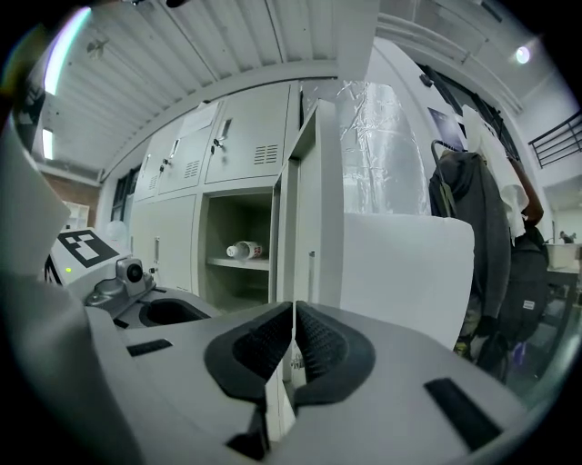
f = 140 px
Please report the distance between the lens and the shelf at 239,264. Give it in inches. 16.0
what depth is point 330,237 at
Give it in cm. 11.0
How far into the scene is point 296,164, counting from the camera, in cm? 20.0
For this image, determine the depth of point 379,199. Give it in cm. 37.0
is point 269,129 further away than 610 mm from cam no
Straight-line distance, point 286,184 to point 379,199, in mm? 321
